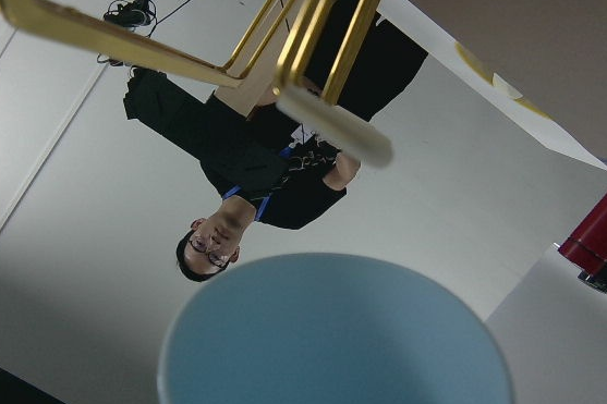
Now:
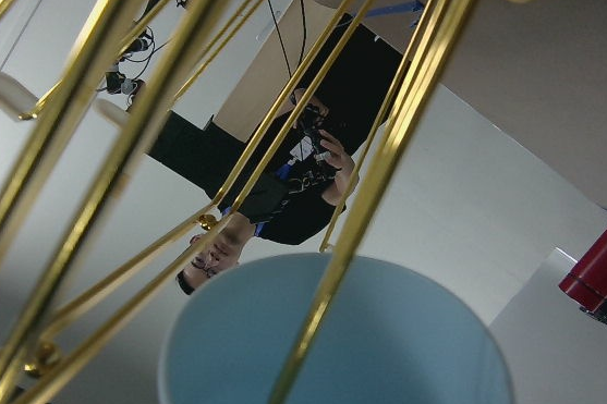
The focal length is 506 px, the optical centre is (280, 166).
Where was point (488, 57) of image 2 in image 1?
out of view
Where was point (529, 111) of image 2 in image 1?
[532, 39]
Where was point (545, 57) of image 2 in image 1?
out of view
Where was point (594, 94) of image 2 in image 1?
out of view
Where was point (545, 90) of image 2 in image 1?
[549, 1]
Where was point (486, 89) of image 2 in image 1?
[490, 22]
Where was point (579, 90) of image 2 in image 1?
out of view
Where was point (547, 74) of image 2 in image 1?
out of view
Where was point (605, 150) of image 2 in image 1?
out of view
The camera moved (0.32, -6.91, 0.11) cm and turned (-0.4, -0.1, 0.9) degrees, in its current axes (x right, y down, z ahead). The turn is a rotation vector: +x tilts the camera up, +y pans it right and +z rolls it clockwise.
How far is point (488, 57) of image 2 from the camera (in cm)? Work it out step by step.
Same point in image 1: out of view, so can't triangulate
Depth ≈ 36.9 cm
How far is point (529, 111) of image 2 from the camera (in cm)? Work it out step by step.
Same point in image 1: (532, 39)
Lens distortion: small
Corrected for the turn = (532, 39) rotated by (0.4, 0.1, -0.9) degrees = (532, 31)
Disparity in y = 31 - 111 = -80 px
Pixels from centre = 31 - 166 = -135 px
Depth = (focal length * move down - pixels from centre * move ahead) / disparity = (506 * (-6.91) - (-135) * 0.11) / (-80) = (-3496.46 - (-14.85)) / (-80) = -3481.61 / (-80) = 43.5 cm
